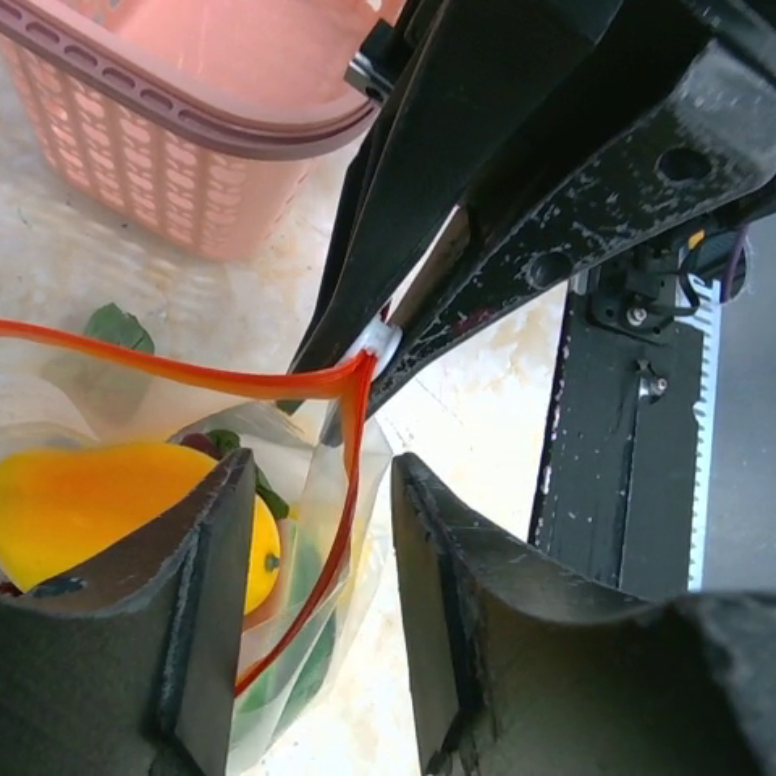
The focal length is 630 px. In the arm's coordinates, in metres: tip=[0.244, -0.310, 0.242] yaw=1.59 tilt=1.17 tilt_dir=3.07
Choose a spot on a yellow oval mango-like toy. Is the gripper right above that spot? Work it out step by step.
Yellow oval mango-like toy: at (59, 508)
Where the gripper would land: (251, 532)
Gap right in the image ≈ -0.078 m
Gap up in the image ≈ -0.002 m
Image right, in the arm's axes = (cos(yaw), sin(yaw)) = (cos(1.59), sin(1.59)) = (-0.019, 1.000)
Image up, in the arm's axes = (-sin(yaw), cos(yaw)) = (-1.000, -0.019)
Move = gap right * image right + gap up * image up = -0.078 * (-0.019, 1.000) + (-0.002) * (-1.000, -0.019) = (0.003, -0.078) m
Target = tip + move = (0.244, -0.310) + (0.003, -0.078) = (0.247, -0.388) m
Length of the move = sqrt(0.003^2 + (-0.078)^2) = 0.078 m
Lined up (within 0.02 m)? 0.078 >= 0.02, so no
